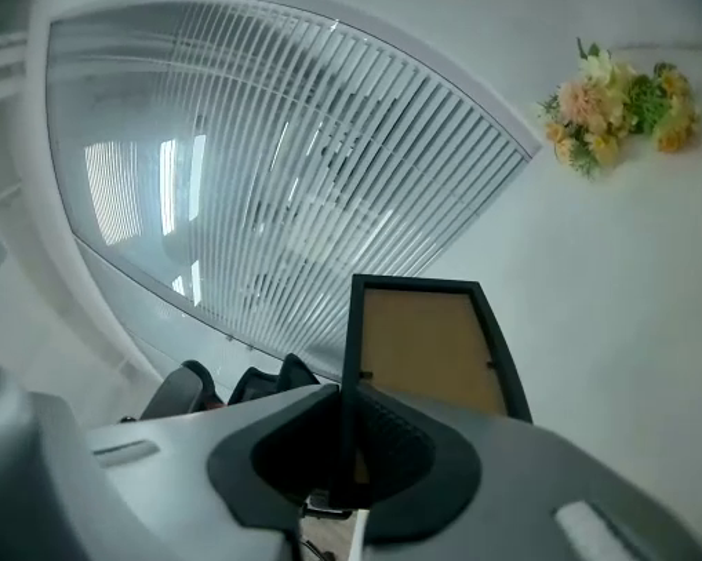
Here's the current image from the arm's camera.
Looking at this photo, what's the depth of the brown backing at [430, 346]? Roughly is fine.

12 centimetres

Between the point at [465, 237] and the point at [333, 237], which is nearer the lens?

The point at [465, 237]

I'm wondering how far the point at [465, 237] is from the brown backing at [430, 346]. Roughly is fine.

36 centimetres

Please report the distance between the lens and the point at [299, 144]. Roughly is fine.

37 centimetres

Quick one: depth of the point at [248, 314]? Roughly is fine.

76 centimetres

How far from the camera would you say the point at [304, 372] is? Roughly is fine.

82 centimetres

